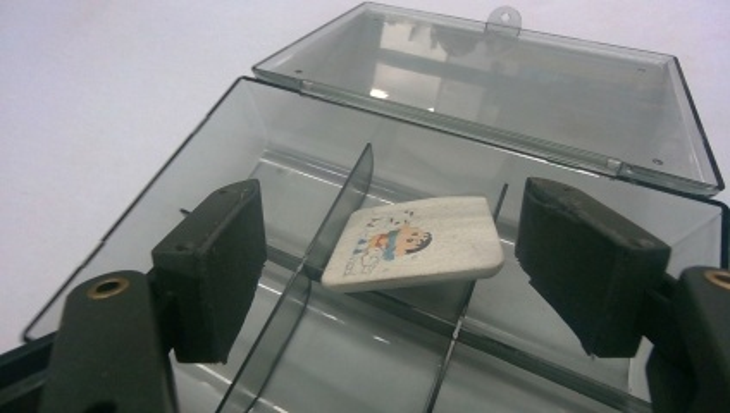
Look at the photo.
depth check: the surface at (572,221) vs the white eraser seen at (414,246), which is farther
The white eraser seen at (414,246)
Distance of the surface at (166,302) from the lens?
Approx. 7 centimetres
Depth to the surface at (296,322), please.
Approx. 15 centimetres
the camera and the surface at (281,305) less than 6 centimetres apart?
No
